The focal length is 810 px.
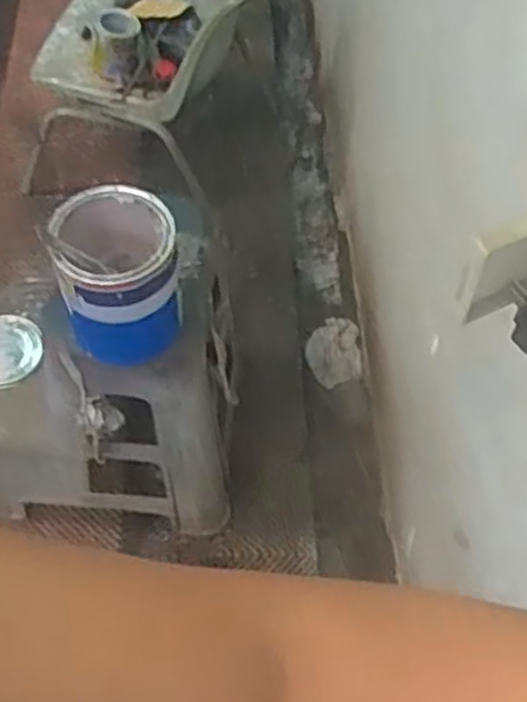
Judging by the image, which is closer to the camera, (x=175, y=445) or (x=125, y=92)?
(x=175, y=445)

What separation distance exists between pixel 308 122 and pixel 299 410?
1098 mm

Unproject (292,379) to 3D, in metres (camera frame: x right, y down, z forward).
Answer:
(0.073, 0.073, 2.036)

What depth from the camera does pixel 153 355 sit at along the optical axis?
3.930ft

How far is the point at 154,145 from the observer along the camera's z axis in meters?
2.14

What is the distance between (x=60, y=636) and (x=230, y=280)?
1.80 meters

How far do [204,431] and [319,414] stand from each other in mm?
673

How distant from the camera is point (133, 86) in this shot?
185.9 centimetres

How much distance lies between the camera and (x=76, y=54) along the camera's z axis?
6.197 feet

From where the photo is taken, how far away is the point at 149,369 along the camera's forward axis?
120.1 centimetres

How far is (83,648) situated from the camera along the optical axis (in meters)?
0.29

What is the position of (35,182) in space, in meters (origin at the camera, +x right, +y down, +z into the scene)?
(-0.601, -0.444, 2.164)

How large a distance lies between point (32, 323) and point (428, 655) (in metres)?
1.34

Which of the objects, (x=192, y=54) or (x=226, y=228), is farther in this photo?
(x=226, y=228)

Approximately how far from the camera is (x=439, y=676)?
0.31 metres

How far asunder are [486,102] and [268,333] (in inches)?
29.54

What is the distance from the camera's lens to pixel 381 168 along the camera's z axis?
6.422 ft

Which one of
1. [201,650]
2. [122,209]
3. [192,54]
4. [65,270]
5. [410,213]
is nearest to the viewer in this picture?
[201,650]

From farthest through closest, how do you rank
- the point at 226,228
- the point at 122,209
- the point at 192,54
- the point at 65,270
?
the point at 226,228 → the point at 192,54 → the point at 122,209 → the point at 65,270

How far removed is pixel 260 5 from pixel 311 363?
4.230ft

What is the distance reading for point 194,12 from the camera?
190.4cm

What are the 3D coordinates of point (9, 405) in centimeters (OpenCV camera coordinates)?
(-46.5, 10.0, 150.4)

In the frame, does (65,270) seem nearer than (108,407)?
Yes
